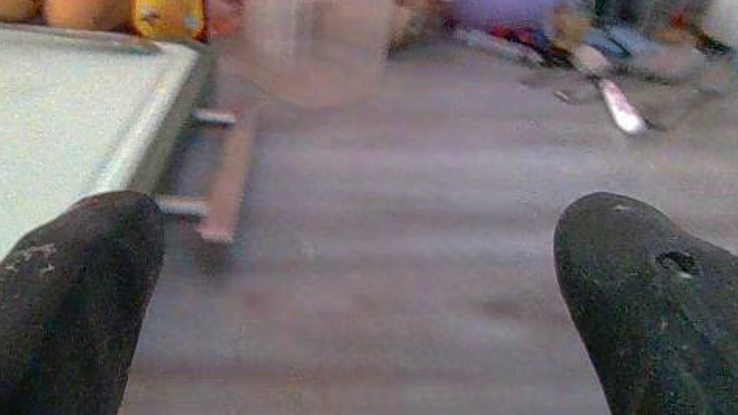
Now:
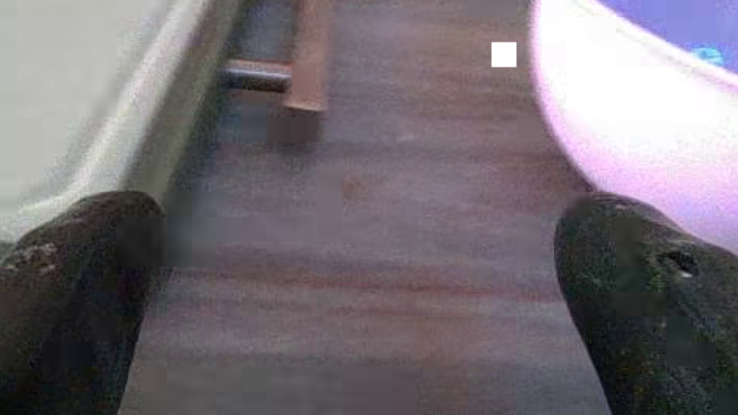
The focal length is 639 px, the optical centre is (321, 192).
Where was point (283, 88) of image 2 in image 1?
[199, 218]
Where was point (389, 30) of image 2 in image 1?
[307, 156]
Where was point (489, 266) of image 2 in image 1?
[365, 356]
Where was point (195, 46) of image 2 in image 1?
[130, 188]
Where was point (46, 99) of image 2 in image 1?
[3, 242]
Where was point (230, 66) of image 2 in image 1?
[159, 202]
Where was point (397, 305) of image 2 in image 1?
[283, 392]
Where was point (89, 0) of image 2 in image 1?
[45, 154]
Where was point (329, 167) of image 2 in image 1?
[241, 281]
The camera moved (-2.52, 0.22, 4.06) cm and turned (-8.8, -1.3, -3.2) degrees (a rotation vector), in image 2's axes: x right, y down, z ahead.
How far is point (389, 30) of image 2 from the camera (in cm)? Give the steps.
Match in image 1: (307, 156)
Lens distortion: small
Without the rotation = (307, 156) rotated by (8.8, 1.3, 3.2) degrees = (326, 56)
Parallax in x = 326 - 389 = -63 px
Pixels from centre = 326 - 321 = 5 px
Depth = (focal length * move right - pixels from centre * move ahead) / parallax = (639 * (-2.52) - 5 * 4.06) / (-63) = (-1610.28 - 20.3) / (-63) = -1630.58 / (-63) = 25.9 cm
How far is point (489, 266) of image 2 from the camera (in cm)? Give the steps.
Match in image 1: (365, 356)
Lens distortion: small
Without the rotation = (365, 356) rotated by (8.8, 1.3, 3.2) degrees = (372, 257)
Parallax in x = 372 - 489 = -117 px
Pixels from centre = 372 - 321 = 51 px
Depth = (focal length * move right - pixels from centre * move ahead) / parallax = (639 * (-2.52) - 51 * 4.06) / (-117) = (-1610.28 - 207.06) / (-117) = -1817.34 / (-117) = 15.5 cm
